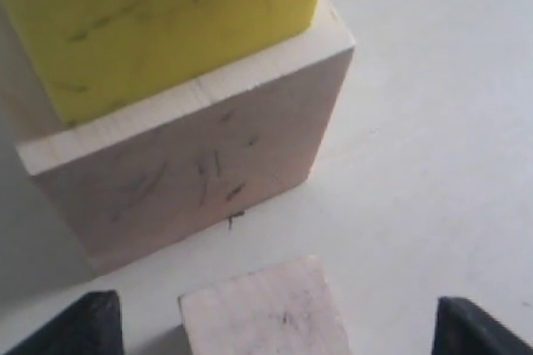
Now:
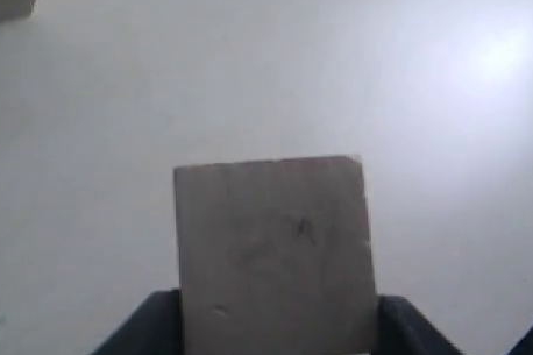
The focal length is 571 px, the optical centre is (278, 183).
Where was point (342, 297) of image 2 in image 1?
moved
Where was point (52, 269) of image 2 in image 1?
out of view
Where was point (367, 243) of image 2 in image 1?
moved
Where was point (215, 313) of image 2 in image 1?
moved
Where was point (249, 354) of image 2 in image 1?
moved
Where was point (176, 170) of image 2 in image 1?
moved
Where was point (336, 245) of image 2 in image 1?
moved
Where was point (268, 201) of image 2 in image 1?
moved
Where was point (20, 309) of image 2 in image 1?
out of view
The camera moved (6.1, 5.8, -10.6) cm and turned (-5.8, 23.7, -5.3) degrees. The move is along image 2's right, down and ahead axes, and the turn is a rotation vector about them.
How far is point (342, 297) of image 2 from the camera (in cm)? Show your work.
Same point in image 1: it moved, so can't triangulate
Depth by eye ≈ 11.0 cm
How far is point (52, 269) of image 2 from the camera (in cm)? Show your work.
Same point in image 1: out of view, so can't triangulate
Depth by eye ≈ 27.0 cm
